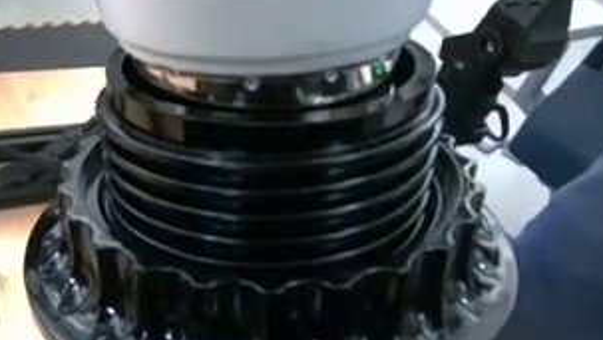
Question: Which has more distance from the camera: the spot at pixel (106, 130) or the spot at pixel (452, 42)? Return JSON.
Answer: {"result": "spot at pixel (452, 42)"}

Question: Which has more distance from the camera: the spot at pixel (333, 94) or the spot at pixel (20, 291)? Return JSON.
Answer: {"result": "spot at pixel (20, 291)"}

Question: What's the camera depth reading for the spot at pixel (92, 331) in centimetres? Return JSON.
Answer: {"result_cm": 6.8}

